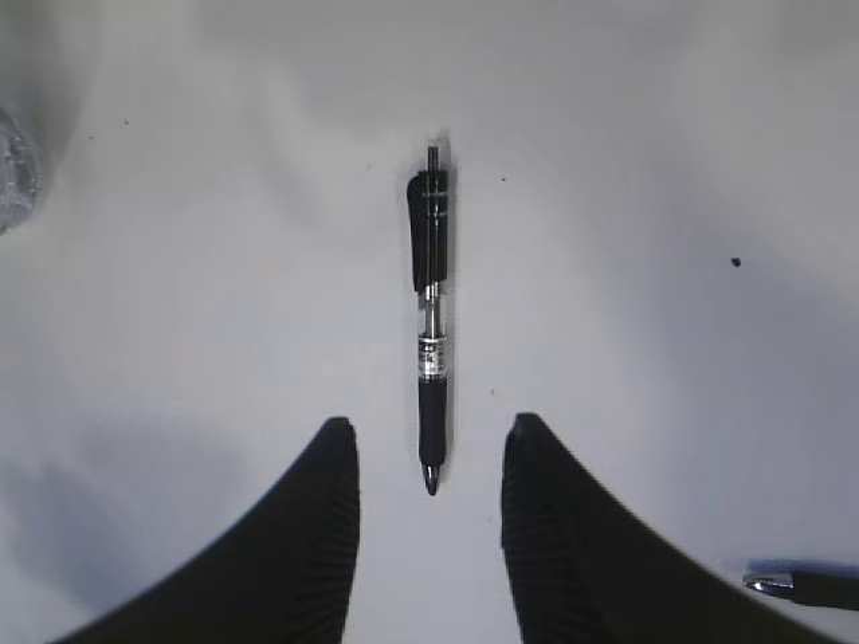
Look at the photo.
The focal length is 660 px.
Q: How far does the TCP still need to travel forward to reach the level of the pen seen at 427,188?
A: 14.0 cm.
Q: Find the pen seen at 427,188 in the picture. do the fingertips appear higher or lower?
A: Lower.
